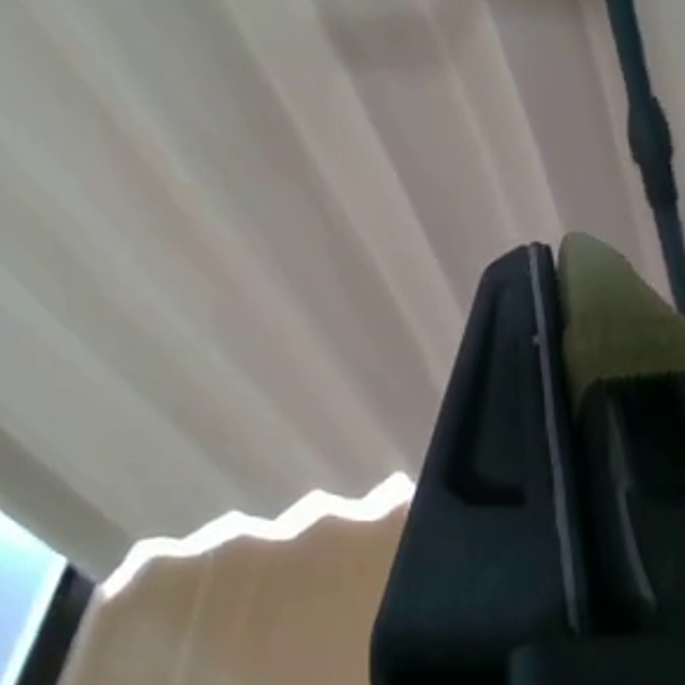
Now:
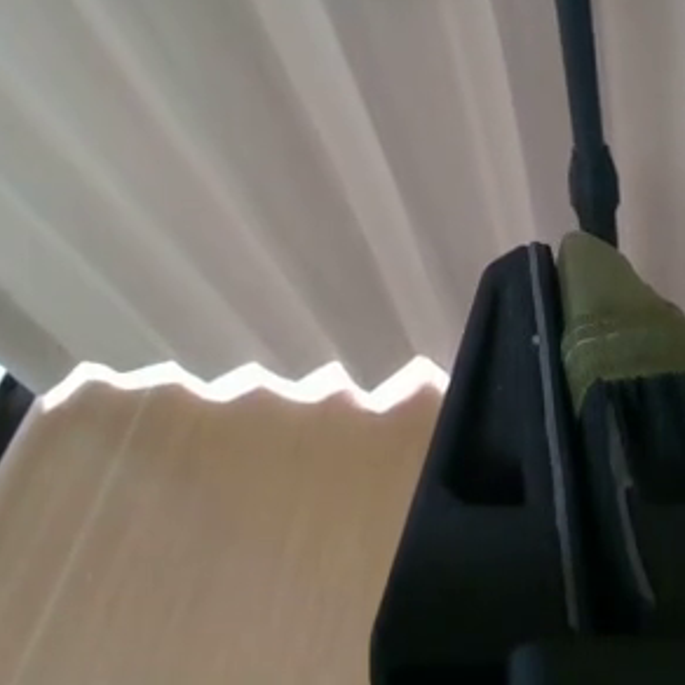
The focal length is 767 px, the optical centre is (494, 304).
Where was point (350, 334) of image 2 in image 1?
[406, 433]
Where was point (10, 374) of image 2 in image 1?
[69, 564]
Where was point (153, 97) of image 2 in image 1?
[208, 222]
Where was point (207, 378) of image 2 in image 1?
[273, 516]
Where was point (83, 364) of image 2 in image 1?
[141, 542]
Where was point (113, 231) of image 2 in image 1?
[170, 375]
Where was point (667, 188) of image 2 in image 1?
out of view
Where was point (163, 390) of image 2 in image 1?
[227, 548]
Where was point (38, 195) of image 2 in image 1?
[97, 353]
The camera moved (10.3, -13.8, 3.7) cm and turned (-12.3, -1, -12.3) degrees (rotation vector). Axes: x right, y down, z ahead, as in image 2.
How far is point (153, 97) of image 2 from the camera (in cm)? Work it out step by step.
In image 1: (208, 222)
Lens distortion: small
With the camera's turn undone = (208, 222) rotated by (12.3, 1, 12.3) degrees = (251, -11)
Disparity in y = -11 - 97 = -108 px
Pixels from centre = -11 - 304 = -315 px
Depth = (focal length * move down - pixels from centre * move ahead) / disparity = (767 * (-13.8) - (-315) * 3.7) / (-108) = (-10584.6 - (-1165.5)) / (-108) = -9419.1 / (-108) = 87.2 cm
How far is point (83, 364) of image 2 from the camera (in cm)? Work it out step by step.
In image 1: (141, 542)
Lens distortion: small
With the camera's turn undone = (141, 542) rotated by (12.3, 1, 12.3) degrees = (144, 295)
Disparity in y = 295 - 364 = -69 px
Pixels from centre = 295 - 304 = -9 px
Depth = (focal length * move down - pixels from centre * move ahead) / disparity = (767 * (-13.8) - (-9) * 3.7) / (-69) = (-10584.6 - (-33.3)) / (-69) = -10551.3 / (-69) = 152.9 cm
